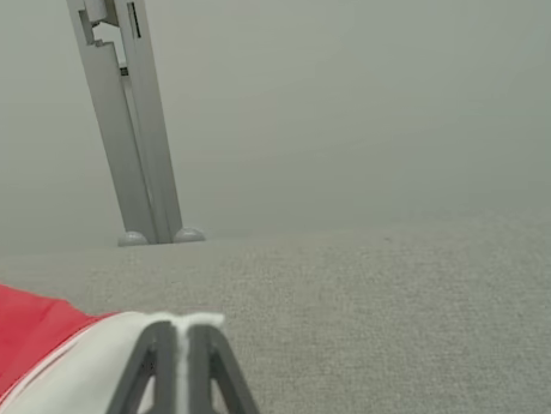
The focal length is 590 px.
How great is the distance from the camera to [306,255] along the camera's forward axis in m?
0.390

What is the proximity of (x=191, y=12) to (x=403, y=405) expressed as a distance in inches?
19.28

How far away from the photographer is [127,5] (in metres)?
0.622

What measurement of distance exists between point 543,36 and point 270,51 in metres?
0.259

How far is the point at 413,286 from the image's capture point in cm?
34.3

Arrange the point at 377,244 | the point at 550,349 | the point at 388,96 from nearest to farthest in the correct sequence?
the point at 550,349, the point at 377,244, the point at 388,96

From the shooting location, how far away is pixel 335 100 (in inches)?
26.28

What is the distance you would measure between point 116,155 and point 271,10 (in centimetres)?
23.0

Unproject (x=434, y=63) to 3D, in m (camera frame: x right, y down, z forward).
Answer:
(0.153, -0.141, 0.653)

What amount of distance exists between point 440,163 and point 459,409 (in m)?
0.471

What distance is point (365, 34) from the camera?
0.642m

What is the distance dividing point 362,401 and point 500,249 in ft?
0.540

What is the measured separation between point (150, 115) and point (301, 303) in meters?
0.405

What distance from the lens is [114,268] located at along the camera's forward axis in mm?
401

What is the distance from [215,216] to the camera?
2.387ft

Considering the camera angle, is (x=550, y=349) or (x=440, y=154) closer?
(x=550, y=349)

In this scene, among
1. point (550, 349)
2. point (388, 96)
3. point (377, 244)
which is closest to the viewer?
point (550, 349)

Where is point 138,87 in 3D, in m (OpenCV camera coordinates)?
(-0.151, -0.132, 0.657)

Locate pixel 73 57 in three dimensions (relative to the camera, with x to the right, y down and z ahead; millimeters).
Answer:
(-218, -164, 639)

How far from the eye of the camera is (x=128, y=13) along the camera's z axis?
0.625 m

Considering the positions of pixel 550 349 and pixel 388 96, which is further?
pixel 388 96

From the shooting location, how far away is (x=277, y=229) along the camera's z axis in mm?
731

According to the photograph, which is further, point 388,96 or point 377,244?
point 388,96
